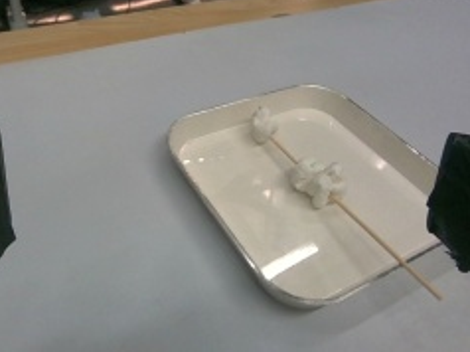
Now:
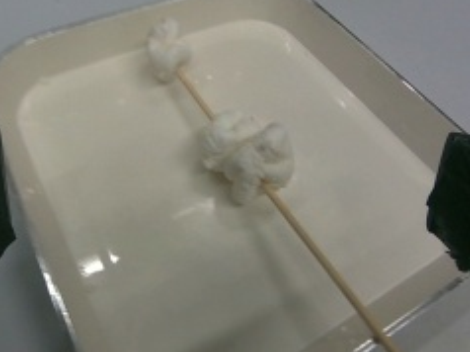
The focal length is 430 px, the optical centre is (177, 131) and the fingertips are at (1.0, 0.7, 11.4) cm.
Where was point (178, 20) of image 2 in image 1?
[269, 107]
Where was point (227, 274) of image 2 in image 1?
[315, 243]
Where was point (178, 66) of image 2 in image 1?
[271, 133]
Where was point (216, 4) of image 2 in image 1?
[288, 98]
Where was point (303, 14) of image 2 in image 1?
[340, 105]
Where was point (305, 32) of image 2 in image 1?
[342, 116]
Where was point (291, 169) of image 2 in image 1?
[345, 189]
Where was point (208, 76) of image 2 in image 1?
[287, 140]
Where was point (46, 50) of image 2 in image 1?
[196, 121]
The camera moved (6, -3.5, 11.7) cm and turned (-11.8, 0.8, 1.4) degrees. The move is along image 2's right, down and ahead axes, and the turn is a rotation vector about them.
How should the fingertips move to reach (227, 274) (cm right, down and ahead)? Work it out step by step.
Same point in image 1: (315, 243)
Lens distortion: small
With the camera's turn undone = (315, 243) rotated by (11.8, -0.8, -1.4) degrees = (306, 149)
Parallax in y = 149 - 274 = -125 px
Pixels from centre = 149 - 131 = 18 px
Depth = (focal length * move down - pixels from centre * move ahead) / parallax = (430 * (-3.5) - 18 * 11.7) / (-125) = (-1505 - 210.6) / (-125) = -1715.6 / (-125) = 13.7 cm
Right of the camera = (x - centre x) * depth / focal length = (227 - 177) * 13.7 / 430 = 1.6 cm
Down from the camera = (y - centre y) * depth / focal length = (274 - 131) * 13.7 / 430 = 4.6 cm
Offset = (right, down, depth) - fingertips = (1.6, 4.6, 13.7) - (1.0, 0.7, 11.4) = (0.6, 3.9, 2.3) cm
If I closed now, would that point be between the fingertips? no
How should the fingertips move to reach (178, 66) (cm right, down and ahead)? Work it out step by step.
Same point in image 1: (271, 133)
Lens distortion: small
With the camera's turn undone = (271, 133) rotated by (11.8, -0.8, -1.4) degrees = (266, 41)
Parallax in x = 266 - 178 = 88 px
Pixels from centre = 266 - 177 = 89 px
Depth = (focal length * move right - pixels from centre * move ahead) / parallax = (430 * 6 - 89 * 11.7) / 88 = (2580 - 1041.3) / 88 = 1538.7 / 88 = 17.5 cm
Right of the camera = (x - centre x) * depth / focal length = (178 - 177) * 17.5 / 430 = 0.0 cm
Down from the camera = (y - centre y) * depth / focal length = (66 - 131) * 17.5 / 430 = -2.6 cm
Offset = (right, down, depth) - fingertips = (0.0, -2.6, 17.5) - (1.0, 0.7, 11.4) = (-1.0, -3.3, 6.1) cm
If I closed now, would that point be between the fingertips? no
